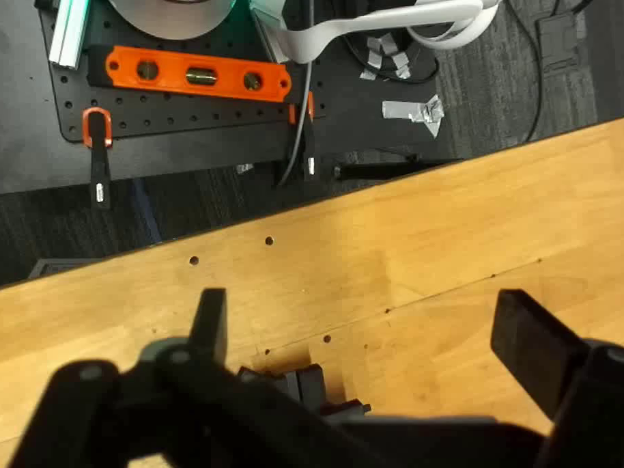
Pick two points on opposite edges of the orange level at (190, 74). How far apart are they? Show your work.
Real span ≈ 4.1 cm
Edge pixels: (189, 94), (192, 54)
Span in pixels = sqrt((192 - 189)^2 + (94 - 54)^2) = 40 px
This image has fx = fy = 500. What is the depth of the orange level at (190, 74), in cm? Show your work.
Depth = focal length * real span / span in pixels = 500 * 4.1 / 40 = 51.2 cm
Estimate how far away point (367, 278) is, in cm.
55.4
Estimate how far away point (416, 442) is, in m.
0.09
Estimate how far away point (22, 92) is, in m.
0.51
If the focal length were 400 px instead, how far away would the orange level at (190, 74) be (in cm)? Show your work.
Depth = focal length * real span / span in pixels = 400 * 4.1 / 40 = 41.0 cm
